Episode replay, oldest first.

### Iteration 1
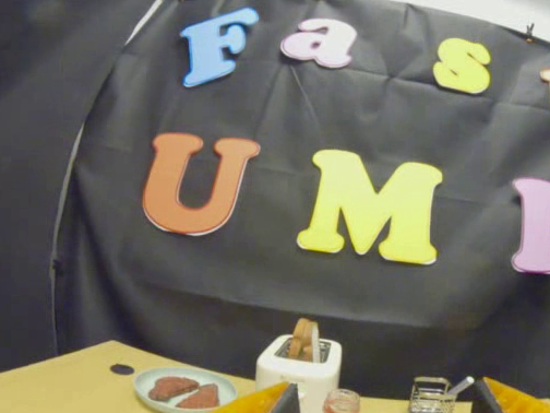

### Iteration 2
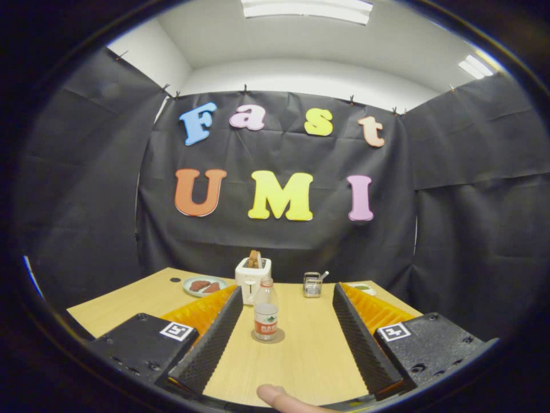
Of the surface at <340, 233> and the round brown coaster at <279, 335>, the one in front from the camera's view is the round brown coaster at <279, 335>.
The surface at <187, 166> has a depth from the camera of 40.3 inches.
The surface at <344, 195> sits 39.1 inches from the camera.
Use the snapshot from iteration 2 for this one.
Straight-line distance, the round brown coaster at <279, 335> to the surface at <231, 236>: 25.3 inches.
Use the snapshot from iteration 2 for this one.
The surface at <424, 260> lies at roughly 33.4 inches from the camera.
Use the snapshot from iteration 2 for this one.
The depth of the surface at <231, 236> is 37.5 inches.
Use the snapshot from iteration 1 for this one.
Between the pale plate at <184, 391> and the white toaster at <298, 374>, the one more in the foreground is the white toaster.
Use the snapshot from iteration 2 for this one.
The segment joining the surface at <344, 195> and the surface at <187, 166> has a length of 36.9 inches.
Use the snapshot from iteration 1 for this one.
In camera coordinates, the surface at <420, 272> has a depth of 30.3 inches.
